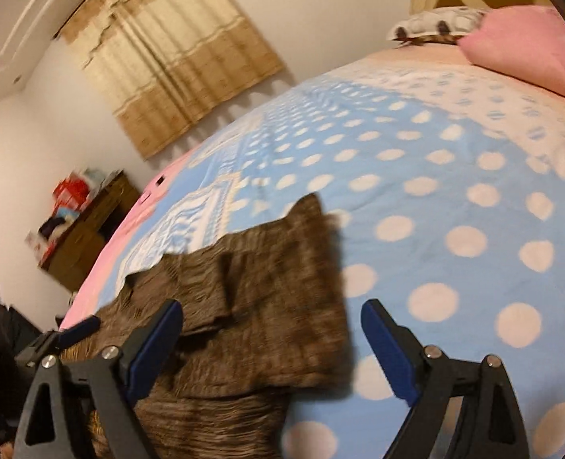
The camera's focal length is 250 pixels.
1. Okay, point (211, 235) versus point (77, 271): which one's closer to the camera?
point (211, 235)
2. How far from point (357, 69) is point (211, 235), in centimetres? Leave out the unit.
85.7
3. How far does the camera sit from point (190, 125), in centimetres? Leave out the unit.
185.6
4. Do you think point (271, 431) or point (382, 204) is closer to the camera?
point (271, 431)
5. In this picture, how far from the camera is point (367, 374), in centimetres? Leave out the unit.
11.4
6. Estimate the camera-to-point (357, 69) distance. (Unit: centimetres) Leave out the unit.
76.4
